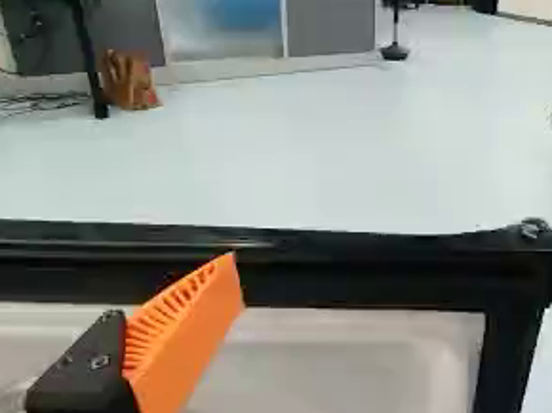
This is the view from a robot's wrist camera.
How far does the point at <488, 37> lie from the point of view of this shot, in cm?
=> 530.1
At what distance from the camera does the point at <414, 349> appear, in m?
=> 0.217
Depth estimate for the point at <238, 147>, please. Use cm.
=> 244.5
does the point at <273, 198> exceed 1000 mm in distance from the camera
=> Yes.
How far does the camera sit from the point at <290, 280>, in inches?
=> 8.6
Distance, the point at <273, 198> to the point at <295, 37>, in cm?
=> 218.3
